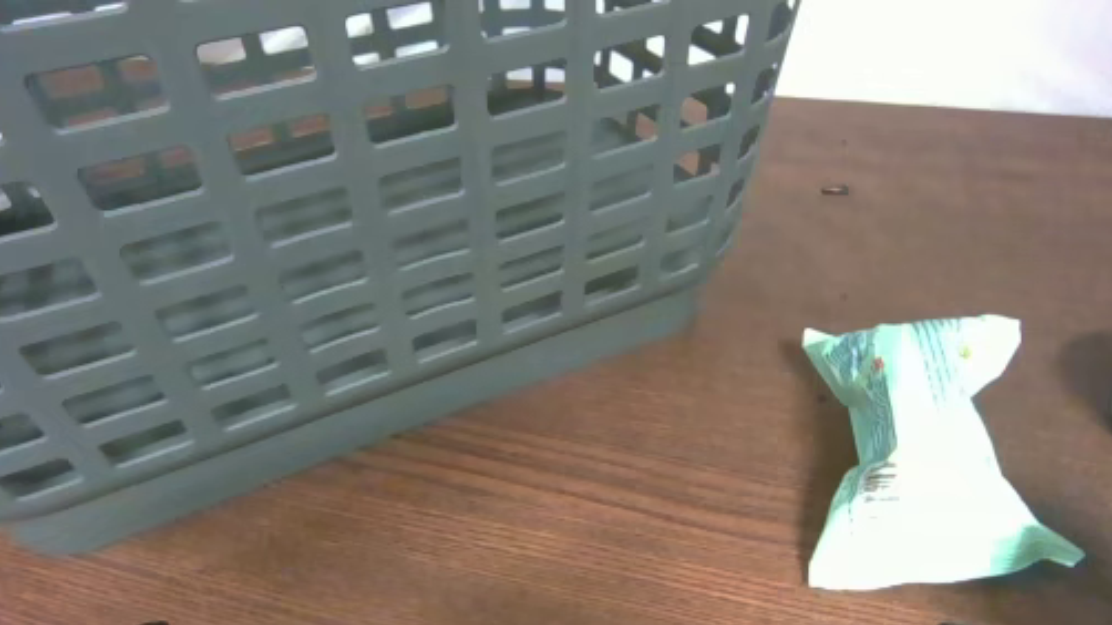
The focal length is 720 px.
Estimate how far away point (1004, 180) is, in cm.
45.0
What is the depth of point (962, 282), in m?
0.38
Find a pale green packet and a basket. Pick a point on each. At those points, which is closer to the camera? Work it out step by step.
Pale green packet: at (931, 521), depth: about 23.4 cm
Basket: at (114, 264), depth: about 19.4 cm
Depths: 19.4 < 23.4
Answer: basket
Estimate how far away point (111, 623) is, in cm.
25.2
